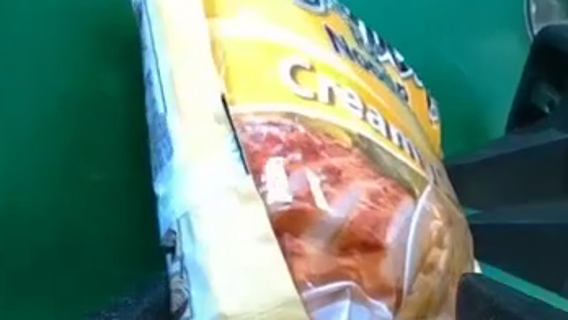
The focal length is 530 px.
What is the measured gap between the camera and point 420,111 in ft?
0.479

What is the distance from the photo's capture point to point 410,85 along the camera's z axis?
0.148 meters

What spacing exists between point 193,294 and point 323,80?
0.053 m

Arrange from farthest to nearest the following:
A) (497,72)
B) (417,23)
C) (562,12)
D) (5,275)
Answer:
(562,12), (497,72), (417,23), (5,275)

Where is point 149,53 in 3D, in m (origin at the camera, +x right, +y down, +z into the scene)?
(-0.026, -0.020, 0.103)

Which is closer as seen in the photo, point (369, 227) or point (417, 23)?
point (369, 227)

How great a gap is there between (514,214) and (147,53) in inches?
4.38

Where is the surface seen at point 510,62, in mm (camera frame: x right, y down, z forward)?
(116, -50, 280)

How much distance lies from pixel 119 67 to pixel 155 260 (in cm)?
5.0

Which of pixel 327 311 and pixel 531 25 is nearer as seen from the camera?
pixel 327 311

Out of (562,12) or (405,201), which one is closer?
(405,201)

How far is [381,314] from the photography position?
99 mm

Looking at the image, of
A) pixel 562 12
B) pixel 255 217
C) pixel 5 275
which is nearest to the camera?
pixel 255 217

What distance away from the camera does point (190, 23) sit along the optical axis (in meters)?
0.102

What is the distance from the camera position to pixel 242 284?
8.6 centimetres

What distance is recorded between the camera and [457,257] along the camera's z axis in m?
0.122

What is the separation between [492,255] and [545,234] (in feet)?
0.052

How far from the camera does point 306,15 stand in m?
0.121

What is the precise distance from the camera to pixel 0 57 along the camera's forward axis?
113 mm

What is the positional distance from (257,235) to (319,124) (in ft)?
0.092

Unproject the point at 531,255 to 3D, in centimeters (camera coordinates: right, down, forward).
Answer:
(7.2, 2.8, 15.3)

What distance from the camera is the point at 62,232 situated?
0.121 meters

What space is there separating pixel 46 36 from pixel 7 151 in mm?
27
